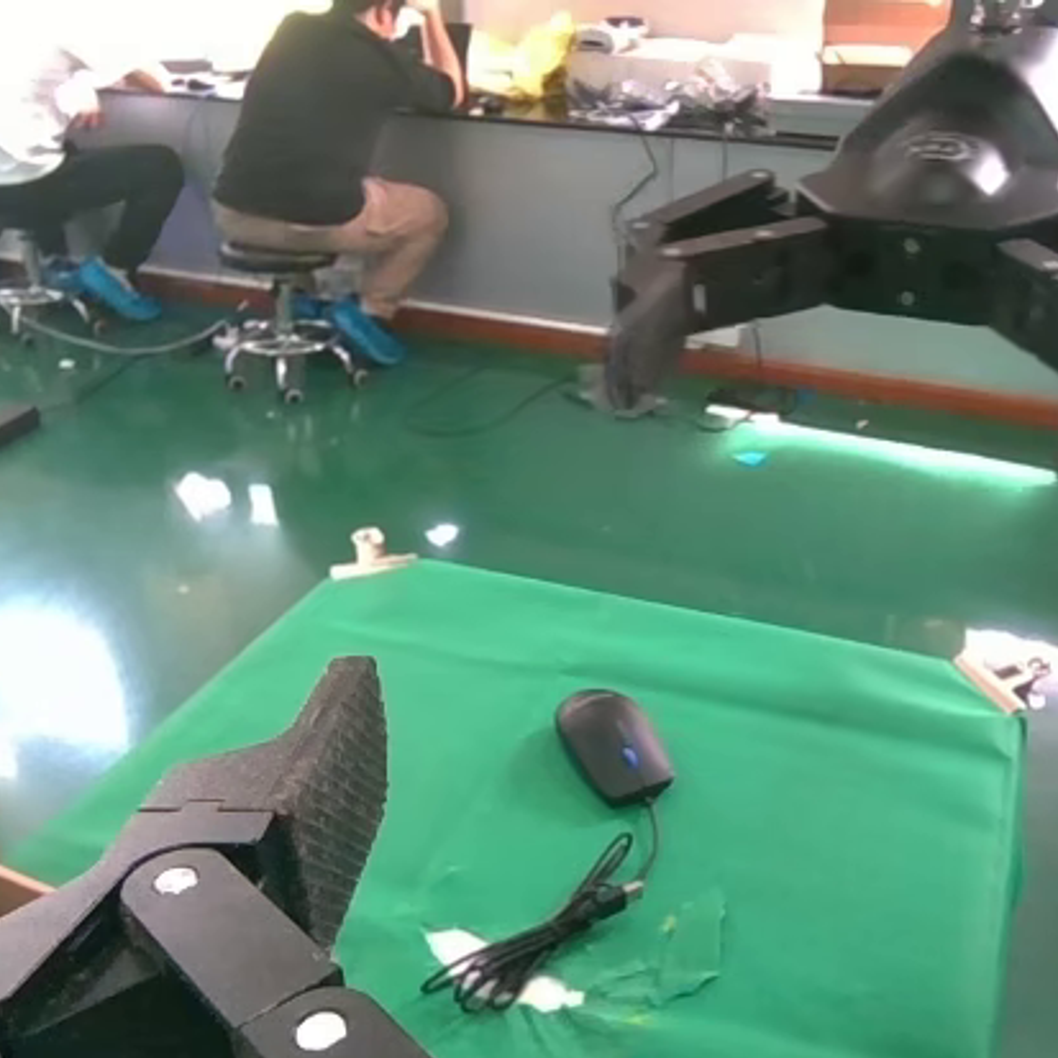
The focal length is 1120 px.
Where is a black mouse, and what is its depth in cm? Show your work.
Pixel: (603, 723)
Endpoints: (577, 764), (651, 727)
Apparent span = sqrt((651 - 577)^2 + (764 - 727)^2) = 83 px
Actual span: about 5.6 cm
Depth = focal length * actual span / apparent span = 1120 * 5.6 / 83 = 75.6 cm
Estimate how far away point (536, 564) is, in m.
2.502
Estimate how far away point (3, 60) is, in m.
3.299
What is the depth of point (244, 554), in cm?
251.3
